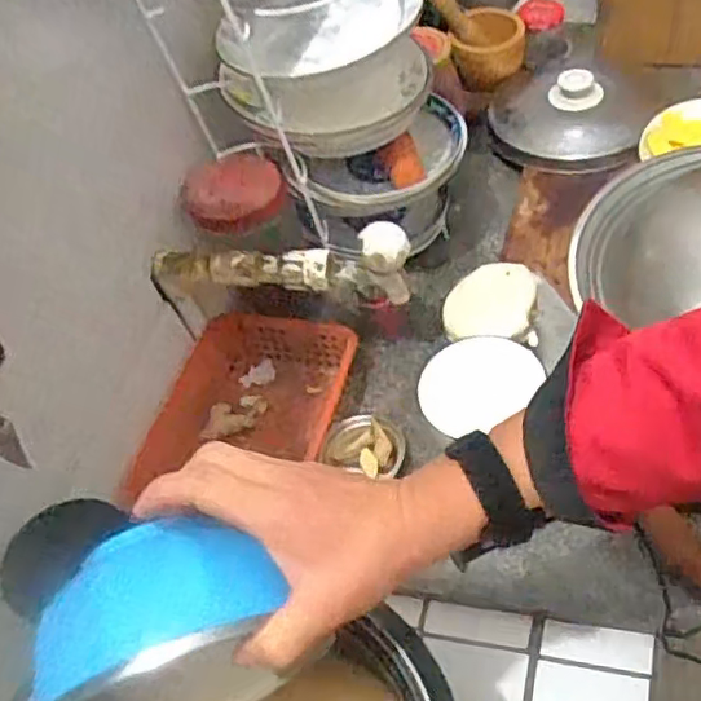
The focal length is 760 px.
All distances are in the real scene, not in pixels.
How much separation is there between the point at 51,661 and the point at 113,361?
45.0cm

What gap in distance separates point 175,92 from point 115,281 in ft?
0.630

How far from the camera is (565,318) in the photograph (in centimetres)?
77.8

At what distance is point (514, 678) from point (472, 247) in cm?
51.9

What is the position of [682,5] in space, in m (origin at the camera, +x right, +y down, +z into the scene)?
(0.470, -0.480, 1.043)

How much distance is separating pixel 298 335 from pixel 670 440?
21.77 inches

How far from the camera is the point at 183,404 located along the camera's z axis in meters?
0.828

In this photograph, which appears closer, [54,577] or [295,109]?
[54,577]

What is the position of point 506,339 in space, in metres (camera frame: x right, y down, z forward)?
(0.152, -0.009, 0.710)

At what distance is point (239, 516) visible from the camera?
0.381m

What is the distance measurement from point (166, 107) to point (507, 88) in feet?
1.660

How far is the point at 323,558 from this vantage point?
373mm

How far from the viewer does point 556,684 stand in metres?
0.615

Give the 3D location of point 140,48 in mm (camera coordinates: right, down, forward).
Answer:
(-175, -265, 763)

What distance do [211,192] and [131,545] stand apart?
49.3cm

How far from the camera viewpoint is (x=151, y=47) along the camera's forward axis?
765 mm

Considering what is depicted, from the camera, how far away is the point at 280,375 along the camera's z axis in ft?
2.788

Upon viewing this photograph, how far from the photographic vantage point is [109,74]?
0.772 meters

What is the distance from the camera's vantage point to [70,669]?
386mm
